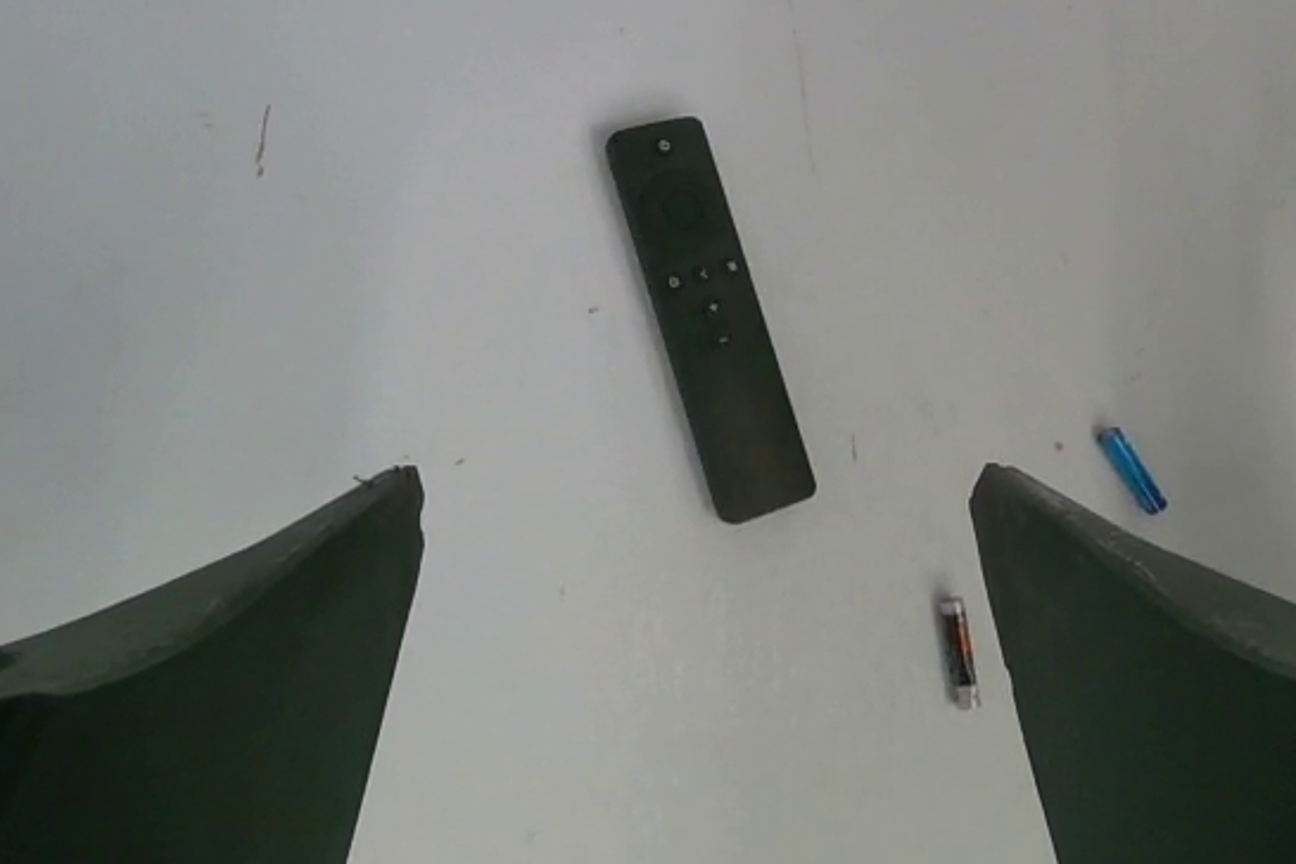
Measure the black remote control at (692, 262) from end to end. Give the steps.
True span: about 14.6 cm
Edges: (650, 127), (770, 512)
Apparent span = sqrt((770 - 650)^2 + (512 - 127)^2) = 403 px
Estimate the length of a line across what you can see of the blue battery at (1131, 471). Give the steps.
True span: about 4.6 cm
Edges: (1104, 428), (1158, 512)
Apparent span = sqrt((1158 - 1104)^2 + (512 - 428)^2) = 100 px
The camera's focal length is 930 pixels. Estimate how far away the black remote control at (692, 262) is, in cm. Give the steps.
Distance from the camera = focal length * true span / apparent span = 930 * 14.6 / 403 = 33.7 cm
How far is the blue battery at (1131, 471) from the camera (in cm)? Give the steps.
Distance from the camera = focal length * true span / apparent span = 930 * 4.6 / 100 = 42.8 cm
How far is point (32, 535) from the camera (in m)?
0.258
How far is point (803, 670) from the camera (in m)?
0.344
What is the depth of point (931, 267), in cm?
39.3
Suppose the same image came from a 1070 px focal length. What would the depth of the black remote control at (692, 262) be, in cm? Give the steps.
Distance from the camera = focal length * true span / apparent span = 1070 * 14.6 / 403 = 38.8 cm
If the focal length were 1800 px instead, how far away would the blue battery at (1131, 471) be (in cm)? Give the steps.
Distance from the camera = focal length * true span / apparent span = 1800 * 4.6 / 100 = 82.8 cm
